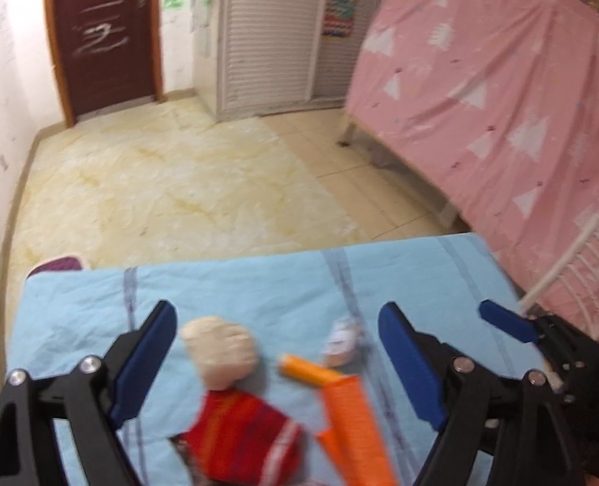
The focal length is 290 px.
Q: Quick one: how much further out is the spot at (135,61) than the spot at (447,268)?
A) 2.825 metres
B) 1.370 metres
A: B)
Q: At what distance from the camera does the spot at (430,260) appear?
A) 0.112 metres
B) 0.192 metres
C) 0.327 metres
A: C)
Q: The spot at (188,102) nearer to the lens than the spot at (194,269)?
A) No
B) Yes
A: A)
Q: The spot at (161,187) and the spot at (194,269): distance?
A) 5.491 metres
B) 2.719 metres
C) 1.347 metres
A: C)
